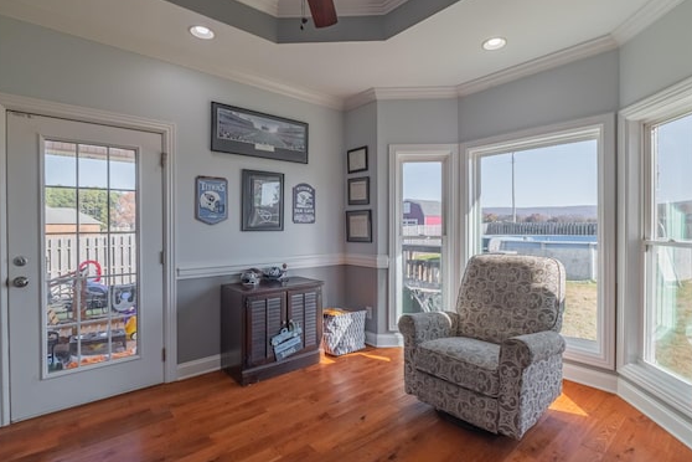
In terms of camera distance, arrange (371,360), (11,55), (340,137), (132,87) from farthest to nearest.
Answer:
1. (340,137)
2. (371,360)
3. (132,87)
4. (11,55)

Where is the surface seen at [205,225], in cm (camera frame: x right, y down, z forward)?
(-113, -4, 291)

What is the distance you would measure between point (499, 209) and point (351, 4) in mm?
2028

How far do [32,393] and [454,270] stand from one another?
10.5ft

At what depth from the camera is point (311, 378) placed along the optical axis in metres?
2.82

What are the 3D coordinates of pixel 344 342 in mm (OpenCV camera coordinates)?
(-14, 1031, 3305)

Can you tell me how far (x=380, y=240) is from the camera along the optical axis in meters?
3.48

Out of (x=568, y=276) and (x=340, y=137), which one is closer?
(x=568, y=276)

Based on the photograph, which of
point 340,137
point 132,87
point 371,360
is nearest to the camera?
point 132,87

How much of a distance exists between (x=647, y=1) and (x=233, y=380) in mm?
3710

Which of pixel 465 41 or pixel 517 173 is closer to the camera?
pixel 465 41

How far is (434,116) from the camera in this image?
11.0 ft

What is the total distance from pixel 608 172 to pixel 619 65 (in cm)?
73

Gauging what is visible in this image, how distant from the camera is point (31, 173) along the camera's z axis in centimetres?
224

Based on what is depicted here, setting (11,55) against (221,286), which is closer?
(11,55)

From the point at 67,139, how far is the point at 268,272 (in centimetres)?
165

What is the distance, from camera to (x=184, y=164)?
2.81 metres

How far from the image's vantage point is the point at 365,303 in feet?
11.9

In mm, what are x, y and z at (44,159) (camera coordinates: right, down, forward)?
(-1872, -443, 2275)

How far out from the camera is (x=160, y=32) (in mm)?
2447

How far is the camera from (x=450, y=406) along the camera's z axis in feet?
6.74

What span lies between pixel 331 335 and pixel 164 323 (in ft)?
4.50

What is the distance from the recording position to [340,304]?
381cm
